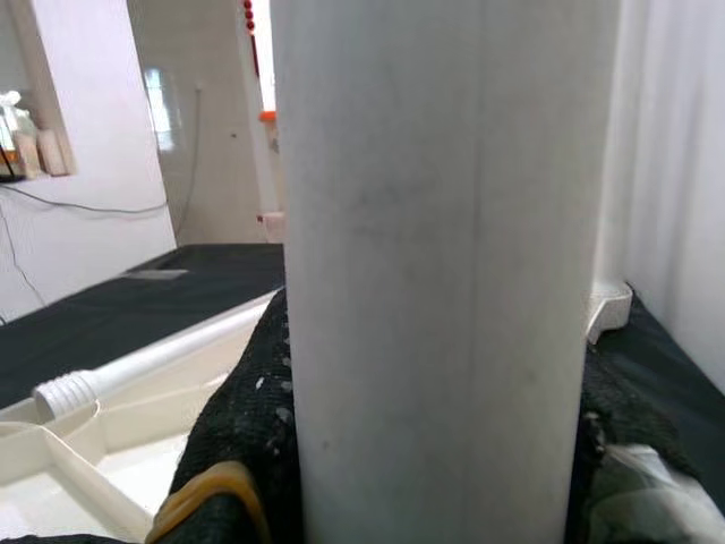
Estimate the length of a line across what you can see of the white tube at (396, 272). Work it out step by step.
Physical span ≈ 4.1 cm
Edge pixels: (288, 272), (590, 272)
Apparent span = 590 − 288 = 302 px
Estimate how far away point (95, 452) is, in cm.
32.3
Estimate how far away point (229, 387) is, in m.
0.07
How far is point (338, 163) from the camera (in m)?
0.06
